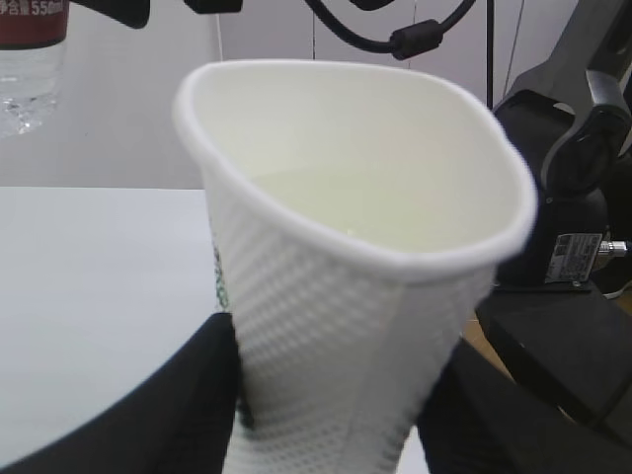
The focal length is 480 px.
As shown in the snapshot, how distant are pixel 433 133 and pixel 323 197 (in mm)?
33

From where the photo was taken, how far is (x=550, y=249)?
43.8cm

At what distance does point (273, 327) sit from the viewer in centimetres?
8.3

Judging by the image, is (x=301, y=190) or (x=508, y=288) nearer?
(x=301, y=190)

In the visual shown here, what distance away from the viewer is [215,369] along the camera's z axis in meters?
0.096

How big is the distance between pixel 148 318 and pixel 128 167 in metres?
0.732

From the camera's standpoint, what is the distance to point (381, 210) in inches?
5.06

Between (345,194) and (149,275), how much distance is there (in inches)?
16.61

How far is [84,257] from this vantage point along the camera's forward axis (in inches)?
20.96

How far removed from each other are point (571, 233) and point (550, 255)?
0.026 metres

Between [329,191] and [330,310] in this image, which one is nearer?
[330,310]

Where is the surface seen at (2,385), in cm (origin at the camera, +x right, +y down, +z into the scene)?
(-24.1, 12.7, 37.6)

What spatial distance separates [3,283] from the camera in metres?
0.487

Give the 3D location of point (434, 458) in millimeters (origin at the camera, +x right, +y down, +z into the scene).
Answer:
(25, 49, 101)

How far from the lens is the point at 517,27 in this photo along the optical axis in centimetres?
203.2

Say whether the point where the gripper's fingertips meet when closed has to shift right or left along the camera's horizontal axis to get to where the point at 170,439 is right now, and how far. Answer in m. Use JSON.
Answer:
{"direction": "left", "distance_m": 0.023}

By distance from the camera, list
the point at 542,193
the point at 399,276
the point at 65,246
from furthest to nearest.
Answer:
the point at 65,246 > the point at 542,193 > the point at 399,276

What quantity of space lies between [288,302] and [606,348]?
1.385 ft

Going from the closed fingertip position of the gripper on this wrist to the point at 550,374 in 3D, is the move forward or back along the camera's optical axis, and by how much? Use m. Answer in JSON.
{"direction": "forward", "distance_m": 0.268}

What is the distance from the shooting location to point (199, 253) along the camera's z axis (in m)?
0.544

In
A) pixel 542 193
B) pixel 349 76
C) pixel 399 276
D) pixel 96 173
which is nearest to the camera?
pixel 399 276

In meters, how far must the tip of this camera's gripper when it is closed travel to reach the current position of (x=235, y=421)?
0.027

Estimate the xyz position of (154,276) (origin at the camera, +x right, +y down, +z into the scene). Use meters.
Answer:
(-0.167, 0.058, 0.504)

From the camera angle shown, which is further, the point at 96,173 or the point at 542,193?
the point at 96,173

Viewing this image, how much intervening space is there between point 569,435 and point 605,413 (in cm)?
35.8

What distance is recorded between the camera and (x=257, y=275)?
0.260ft

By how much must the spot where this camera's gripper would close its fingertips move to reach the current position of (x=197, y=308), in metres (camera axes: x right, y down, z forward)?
(-0.115, 0.051, 0.341)
